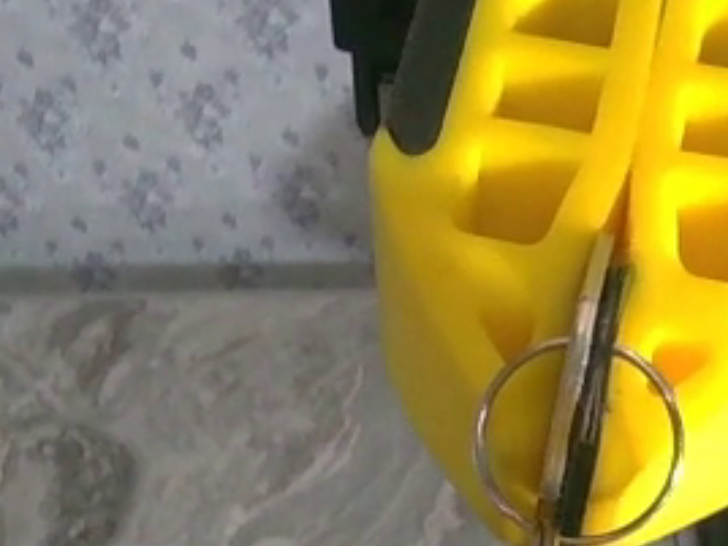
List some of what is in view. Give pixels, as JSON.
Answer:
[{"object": "keyring", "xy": [579, 438]}]

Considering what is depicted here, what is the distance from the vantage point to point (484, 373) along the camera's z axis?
95 mm

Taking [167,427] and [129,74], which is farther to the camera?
[129,74]

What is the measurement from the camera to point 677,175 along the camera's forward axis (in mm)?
99

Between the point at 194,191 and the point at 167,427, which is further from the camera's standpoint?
the point at 194,191

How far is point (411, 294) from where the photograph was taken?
0.337ft

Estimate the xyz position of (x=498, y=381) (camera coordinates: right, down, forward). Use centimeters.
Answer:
(1.2, 0.9, 9.2)

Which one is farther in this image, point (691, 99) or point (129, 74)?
point (129, 74)

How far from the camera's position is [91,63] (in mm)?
764

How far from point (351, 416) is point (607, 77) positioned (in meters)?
0.522

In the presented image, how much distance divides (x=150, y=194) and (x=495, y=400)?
0.740 m

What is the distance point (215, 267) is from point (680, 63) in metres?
0.746

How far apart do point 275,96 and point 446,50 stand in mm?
650

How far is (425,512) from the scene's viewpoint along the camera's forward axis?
0.543m

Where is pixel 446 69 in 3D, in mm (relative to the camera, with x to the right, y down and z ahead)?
(9, -21, 110)

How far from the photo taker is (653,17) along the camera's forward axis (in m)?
0.107

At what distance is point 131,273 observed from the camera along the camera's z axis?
855 mm

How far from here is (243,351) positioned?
26.99 inches
